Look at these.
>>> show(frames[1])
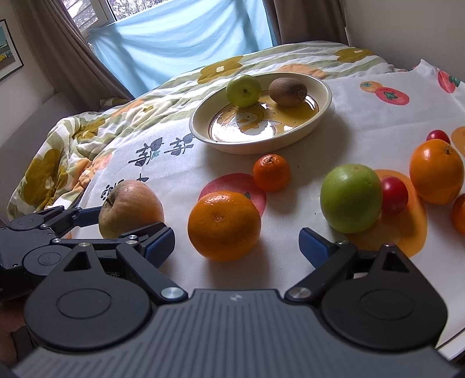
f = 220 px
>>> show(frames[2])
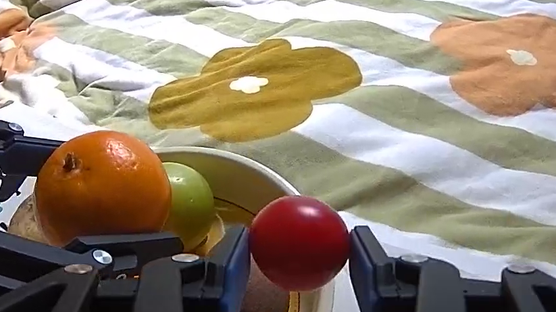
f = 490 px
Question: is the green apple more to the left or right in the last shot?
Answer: Left

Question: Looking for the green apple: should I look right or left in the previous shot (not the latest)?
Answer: Right

